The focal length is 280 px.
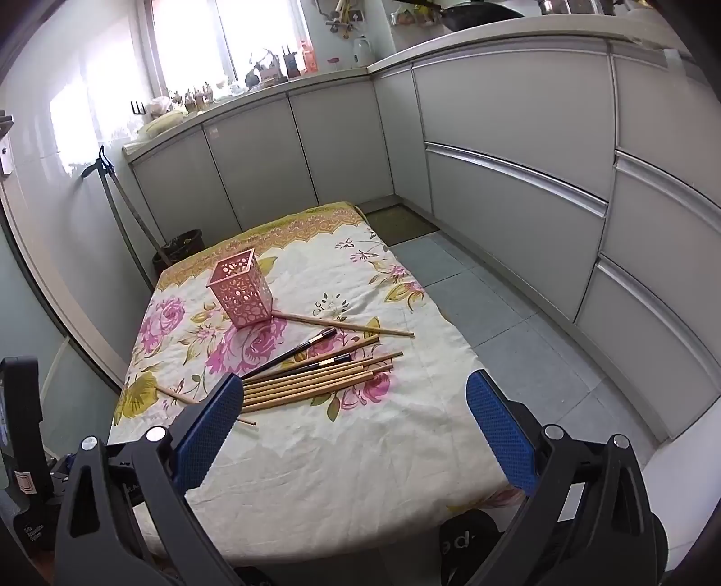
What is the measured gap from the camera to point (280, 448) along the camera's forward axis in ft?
0.88

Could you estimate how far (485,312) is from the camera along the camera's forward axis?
2.515 feet

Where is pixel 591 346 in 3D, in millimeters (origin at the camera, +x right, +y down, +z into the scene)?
(588, 120, 498)

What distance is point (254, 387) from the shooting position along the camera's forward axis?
0.34m

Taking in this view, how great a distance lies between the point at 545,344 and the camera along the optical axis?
2.032ft

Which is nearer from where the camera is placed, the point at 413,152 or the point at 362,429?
the point at 362,429

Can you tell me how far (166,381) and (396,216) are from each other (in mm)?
1254

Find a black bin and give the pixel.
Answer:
(180, 246)

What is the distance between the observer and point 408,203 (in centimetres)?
134.3

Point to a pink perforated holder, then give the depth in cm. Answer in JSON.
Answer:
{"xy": [242, 289], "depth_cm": 40.2}

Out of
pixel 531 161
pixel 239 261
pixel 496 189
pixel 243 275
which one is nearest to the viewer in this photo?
pixel 243 275

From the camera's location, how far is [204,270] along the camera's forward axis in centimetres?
63.7

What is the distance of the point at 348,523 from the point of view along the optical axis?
0.19m

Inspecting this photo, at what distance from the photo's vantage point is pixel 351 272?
50.3cm

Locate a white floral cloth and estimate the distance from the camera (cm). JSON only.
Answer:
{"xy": [343, 451], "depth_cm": 25.3}

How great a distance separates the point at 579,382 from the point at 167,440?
2.540ft

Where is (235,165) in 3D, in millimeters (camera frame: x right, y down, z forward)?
(-541, -602, 1070)

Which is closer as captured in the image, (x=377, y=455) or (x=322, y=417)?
(x=377, y=455)

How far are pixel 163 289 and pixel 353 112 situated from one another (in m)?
1.09

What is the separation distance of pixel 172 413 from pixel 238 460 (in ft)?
0.49
